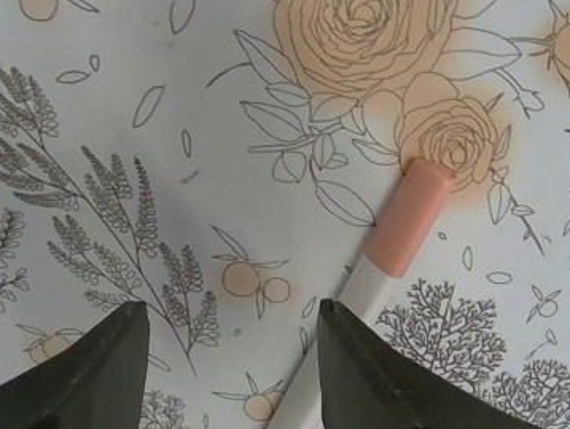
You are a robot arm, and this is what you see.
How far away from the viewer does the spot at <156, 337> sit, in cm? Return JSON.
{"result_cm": 18.4}
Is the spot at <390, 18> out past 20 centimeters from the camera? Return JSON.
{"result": false}
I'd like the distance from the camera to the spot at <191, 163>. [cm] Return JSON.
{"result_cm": 16.3}
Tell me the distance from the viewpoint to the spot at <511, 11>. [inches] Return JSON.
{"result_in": 6.1}
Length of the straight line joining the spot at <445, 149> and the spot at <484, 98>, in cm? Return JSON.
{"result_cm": 1.6}
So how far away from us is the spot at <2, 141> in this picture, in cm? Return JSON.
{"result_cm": 15.6}
